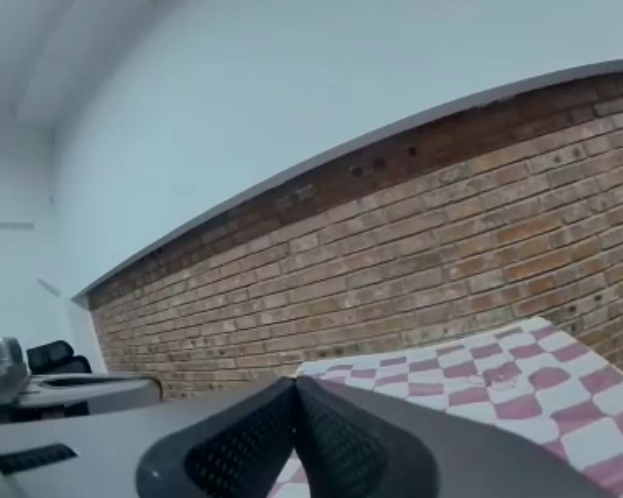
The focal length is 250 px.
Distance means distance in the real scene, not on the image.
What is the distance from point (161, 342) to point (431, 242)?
1441mm

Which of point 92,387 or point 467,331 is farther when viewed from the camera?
point 467,331

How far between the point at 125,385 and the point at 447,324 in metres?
0.83

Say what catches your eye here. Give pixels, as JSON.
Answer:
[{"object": "table", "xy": [549, 382]}]

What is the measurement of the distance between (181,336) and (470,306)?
4.265 feet

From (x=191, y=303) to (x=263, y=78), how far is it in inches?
40.55

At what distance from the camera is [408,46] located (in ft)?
1.99

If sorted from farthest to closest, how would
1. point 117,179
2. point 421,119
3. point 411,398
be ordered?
point 117,179, point 421,119, point 411,398

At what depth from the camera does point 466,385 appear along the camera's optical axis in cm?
46.2

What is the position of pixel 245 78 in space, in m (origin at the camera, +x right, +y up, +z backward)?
(-0.239, 0.638, -0.807)

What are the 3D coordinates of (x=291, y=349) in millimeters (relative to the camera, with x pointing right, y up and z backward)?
(-76, -393, -928)

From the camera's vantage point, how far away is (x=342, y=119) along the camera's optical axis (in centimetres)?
69.0

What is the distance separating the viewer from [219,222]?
40.96 inches

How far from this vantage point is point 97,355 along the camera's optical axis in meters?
1.57

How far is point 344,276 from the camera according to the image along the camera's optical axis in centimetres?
84.6

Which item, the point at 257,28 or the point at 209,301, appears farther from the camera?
the point at 209,301

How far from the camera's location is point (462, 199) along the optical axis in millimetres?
700

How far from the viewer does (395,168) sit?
2.536 feet
